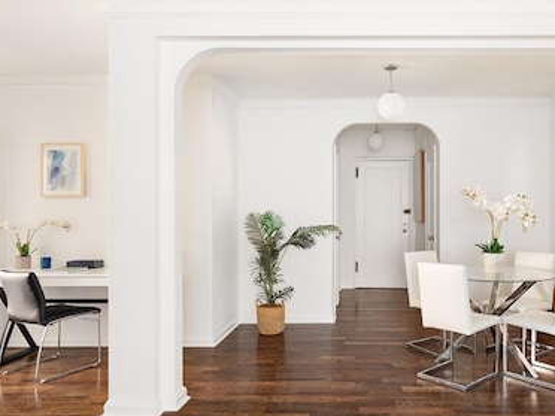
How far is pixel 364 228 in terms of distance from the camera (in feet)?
27.8

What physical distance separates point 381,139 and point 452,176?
233 cm

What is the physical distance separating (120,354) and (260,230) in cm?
261

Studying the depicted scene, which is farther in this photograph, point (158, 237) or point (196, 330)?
point (196, 330)

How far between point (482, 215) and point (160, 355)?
3.92 meters

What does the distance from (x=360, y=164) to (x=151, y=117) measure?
17.9 ft

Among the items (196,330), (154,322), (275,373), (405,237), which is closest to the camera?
(154,322)

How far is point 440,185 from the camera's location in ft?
19.5

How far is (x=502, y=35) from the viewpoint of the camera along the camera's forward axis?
124 inches

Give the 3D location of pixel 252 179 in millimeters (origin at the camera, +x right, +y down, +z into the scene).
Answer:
(-255, -311, 6113)

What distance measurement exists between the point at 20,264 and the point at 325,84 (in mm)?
3144

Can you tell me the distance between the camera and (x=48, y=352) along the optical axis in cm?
505

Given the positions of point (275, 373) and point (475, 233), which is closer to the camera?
point (275, 373)

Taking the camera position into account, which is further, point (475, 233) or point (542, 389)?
point (475, 233)

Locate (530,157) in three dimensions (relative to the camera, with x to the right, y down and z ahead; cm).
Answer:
(276, -56, 571)

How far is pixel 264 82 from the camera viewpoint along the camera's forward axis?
208 inches

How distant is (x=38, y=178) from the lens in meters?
5.36

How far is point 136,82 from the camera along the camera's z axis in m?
3.44

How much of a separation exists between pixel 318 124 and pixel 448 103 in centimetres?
145

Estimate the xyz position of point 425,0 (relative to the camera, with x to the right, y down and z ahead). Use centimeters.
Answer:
(88, -122, 316)

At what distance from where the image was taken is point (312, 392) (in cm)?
368

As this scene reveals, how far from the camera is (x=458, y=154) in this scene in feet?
19.3

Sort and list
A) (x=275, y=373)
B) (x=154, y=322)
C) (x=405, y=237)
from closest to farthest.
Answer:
1. (x=154, y=322)
2. (x=275, y=373)
3. (x=405, y=237)
